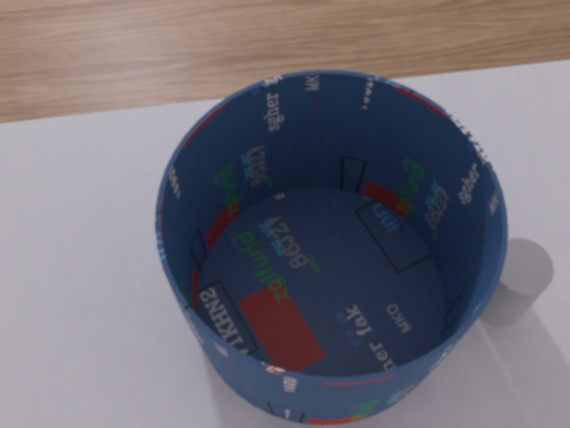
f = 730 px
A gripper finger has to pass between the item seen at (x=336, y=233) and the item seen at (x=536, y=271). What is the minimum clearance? 1.4cm
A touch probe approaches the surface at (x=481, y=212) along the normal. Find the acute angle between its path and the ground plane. 2°
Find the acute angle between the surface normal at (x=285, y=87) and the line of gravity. 89°
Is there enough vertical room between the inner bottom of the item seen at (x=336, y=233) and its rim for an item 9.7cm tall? Yes
